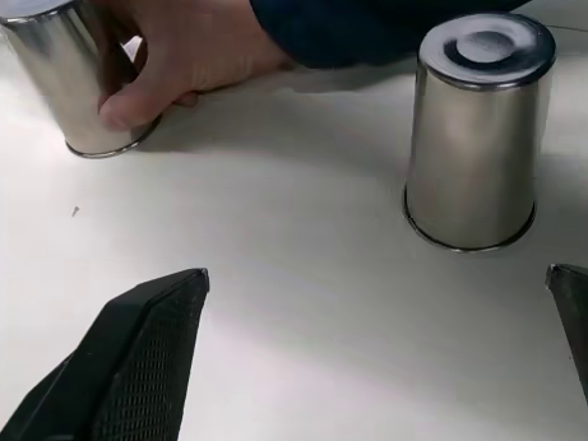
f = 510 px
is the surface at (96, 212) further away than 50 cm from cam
no

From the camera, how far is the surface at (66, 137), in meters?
I'd estimate 0.292 m.

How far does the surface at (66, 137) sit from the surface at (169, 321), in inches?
approx 9.6 in

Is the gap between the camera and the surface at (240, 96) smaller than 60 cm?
yes

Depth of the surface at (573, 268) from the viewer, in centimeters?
The camera is 9.5 cm from the surface at (573, 268).

